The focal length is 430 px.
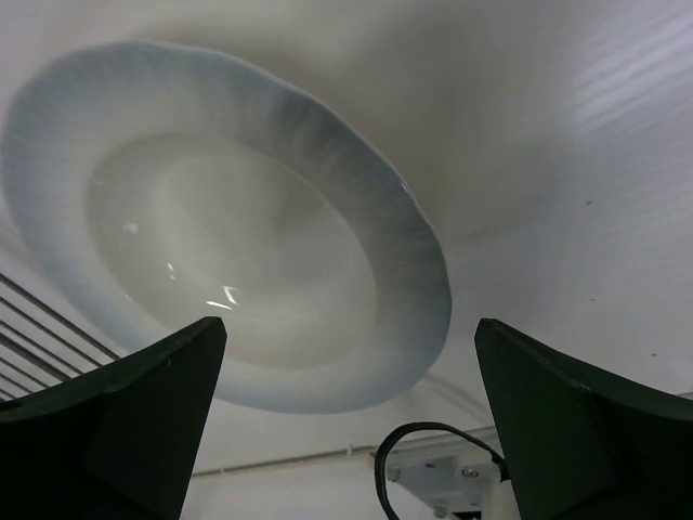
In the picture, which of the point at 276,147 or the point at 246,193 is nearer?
the point at 276,147

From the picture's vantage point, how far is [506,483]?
0.242m

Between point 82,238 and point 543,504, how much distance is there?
20.4cm

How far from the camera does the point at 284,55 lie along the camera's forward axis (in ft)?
0.472

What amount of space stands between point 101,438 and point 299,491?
356 millimetres

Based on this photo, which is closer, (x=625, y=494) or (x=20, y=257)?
(x=625, y=494)

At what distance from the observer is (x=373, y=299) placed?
188mm

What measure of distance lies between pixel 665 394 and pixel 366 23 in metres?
0.125

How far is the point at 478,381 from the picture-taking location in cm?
23.4

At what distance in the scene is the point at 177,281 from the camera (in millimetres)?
219

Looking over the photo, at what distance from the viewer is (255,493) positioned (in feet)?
1.366

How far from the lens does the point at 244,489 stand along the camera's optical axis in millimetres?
415

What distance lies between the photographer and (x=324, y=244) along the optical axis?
191 mm

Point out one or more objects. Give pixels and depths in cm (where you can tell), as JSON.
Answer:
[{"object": "whitish translucent plate", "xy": [218, 217], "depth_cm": 19.5}, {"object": "black cable", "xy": [433, 424]}, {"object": "white table", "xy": [563, 163], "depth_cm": 14.7}]

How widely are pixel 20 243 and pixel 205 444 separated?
22.7 cm

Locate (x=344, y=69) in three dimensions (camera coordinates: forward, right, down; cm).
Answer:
(14.3, -0.3, -6.6)

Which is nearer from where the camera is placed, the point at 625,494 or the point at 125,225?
the point at 625,494

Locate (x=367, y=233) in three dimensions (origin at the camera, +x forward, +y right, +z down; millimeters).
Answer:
(153, 5, -11)
